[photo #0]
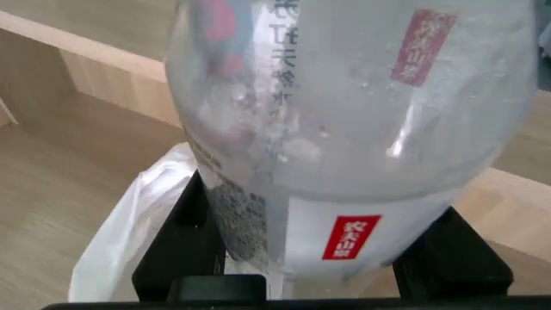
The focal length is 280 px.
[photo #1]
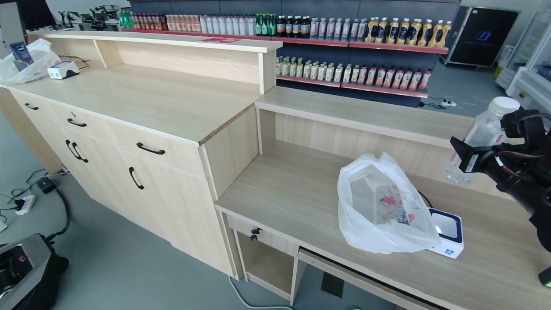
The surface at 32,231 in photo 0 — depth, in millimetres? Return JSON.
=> {"result_mm": 402}
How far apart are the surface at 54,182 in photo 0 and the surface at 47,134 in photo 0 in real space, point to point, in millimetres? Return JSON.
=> {"result_mm": 126}
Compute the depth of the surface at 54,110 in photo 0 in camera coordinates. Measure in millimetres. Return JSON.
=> {"result_mm": 574}
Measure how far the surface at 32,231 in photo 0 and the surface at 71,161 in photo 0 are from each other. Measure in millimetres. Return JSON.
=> {"result_mm": 138}
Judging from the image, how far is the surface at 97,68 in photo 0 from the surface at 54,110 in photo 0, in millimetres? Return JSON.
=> {"result_mm": 144}
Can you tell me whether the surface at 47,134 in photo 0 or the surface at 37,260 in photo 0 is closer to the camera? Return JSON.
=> {"result": "surface at 37,260 in photo 0"}
